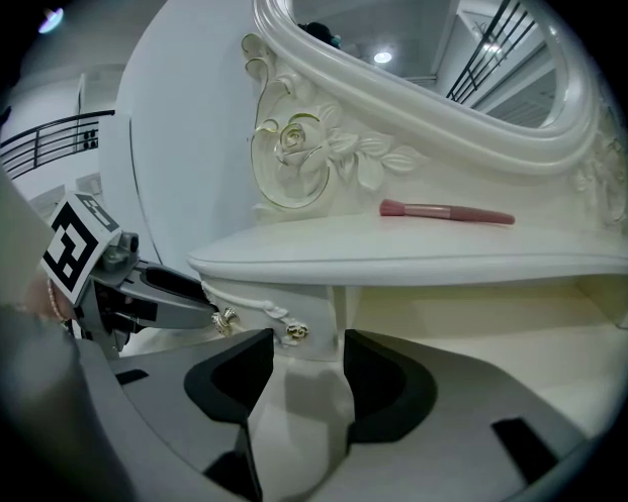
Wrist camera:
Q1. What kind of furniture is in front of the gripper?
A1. An ornate white vanity table

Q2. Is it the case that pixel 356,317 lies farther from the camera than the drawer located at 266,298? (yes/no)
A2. Yes.

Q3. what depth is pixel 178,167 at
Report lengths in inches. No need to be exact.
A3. 13

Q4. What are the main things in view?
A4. A pink brush, a mirror, a white vanity, grippers and a black railing

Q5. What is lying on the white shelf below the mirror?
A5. A pink makeup brush

